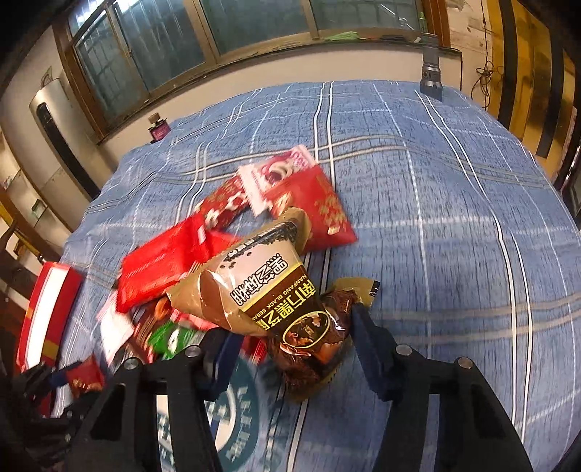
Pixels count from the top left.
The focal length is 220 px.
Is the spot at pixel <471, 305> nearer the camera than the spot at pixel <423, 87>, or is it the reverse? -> the spot at pixel <471, 305>
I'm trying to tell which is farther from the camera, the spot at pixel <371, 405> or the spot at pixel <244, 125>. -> the spot at pixel <244, 125>
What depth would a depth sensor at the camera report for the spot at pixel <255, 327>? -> 3.5 in
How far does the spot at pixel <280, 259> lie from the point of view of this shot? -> 3.7 in
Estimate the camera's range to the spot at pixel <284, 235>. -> 4.0 in
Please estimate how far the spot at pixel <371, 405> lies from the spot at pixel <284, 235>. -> 4.1 in
